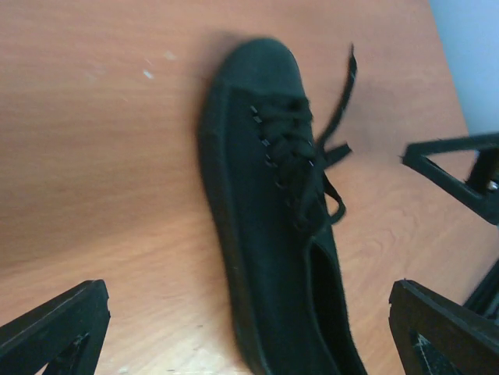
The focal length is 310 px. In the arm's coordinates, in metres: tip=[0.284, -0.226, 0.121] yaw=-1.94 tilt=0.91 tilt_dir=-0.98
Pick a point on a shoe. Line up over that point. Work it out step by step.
Shoe: at (263, 164)
Going straight down, the gripper lands at: (140, 285)
Error right in the image ≈ 0.059 m
Error up in the image ≈ 0.075 m
Image right, in the arm's axes = (cos(yaw), sin(yaw)) = (cos(-1.94), sin(-1.94)) = (-0.361, -0.933)
Image up, in the arm's axes = (-sin(yaw), cos(yaw)) = (0.933, -0.361)
Move = error right × image right + error up × image up = 0.059 × (-0.361, -0.933) + 0.075 × (0.933, -0.361) = (0.049, -0.082) m
New position = tip + move = (0.284, -0.226) + (0.049, -0.082) = (0.333, -0.308) m
Length of the move = √(0.049² + (-0.082)²) = 0.096 m
Lined up before moving (within 0.02 m)? 0.096 ≥ 0.02, so no
